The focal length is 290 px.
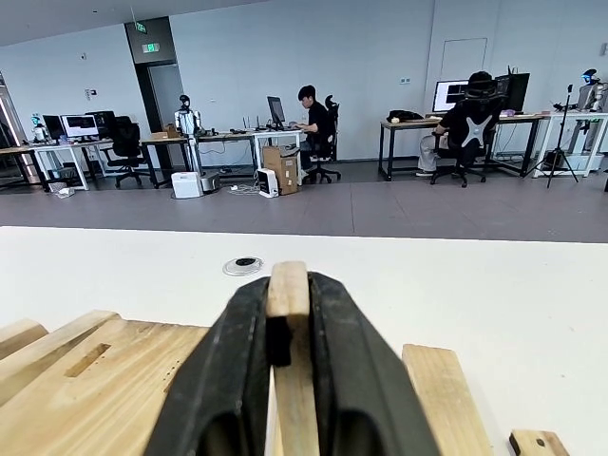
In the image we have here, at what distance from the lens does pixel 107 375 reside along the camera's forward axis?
17.2 centimetres

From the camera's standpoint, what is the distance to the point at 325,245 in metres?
0.41

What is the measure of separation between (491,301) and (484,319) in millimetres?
33

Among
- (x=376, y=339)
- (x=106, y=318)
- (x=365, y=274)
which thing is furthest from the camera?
(x=365, y=274)

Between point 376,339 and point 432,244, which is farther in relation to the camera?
point 432,244

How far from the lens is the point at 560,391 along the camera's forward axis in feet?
0.62

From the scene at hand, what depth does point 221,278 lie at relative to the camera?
357 mm

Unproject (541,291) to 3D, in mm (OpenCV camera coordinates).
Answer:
(242, 37, 287)

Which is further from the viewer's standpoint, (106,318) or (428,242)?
(428,242)

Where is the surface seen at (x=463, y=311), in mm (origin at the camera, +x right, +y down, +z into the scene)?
(154, 54, 271)

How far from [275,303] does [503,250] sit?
38.8cm

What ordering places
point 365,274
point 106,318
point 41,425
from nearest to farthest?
point 41,425 < point 106,318 < point 365,274

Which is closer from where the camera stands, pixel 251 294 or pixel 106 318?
pixel 251 294

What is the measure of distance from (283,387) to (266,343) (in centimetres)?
2.0

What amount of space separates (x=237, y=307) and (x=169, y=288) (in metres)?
0.31

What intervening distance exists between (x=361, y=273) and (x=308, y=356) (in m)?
0.28

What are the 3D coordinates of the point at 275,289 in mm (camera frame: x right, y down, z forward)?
(-7, 11, 85)

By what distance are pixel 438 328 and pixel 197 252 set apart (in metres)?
0.33

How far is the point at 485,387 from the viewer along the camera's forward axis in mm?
198

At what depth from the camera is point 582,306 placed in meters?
0.26

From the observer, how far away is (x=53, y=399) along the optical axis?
6.26 inches

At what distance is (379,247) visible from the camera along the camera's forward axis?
397 millimetres

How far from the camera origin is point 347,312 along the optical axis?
0.07 metres
